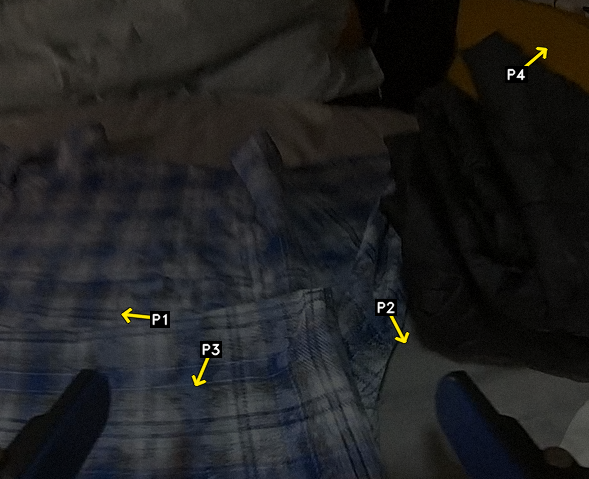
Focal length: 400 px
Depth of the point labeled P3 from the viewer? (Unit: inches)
7.0 inches
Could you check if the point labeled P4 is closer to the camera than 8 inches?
Nope
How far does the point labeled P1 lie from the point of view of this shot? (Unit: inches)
8.3 inches
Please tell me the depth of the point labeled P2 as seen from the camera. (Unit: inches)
8.2 inches
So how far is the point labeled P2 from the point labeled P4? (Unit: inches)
21.8 inches
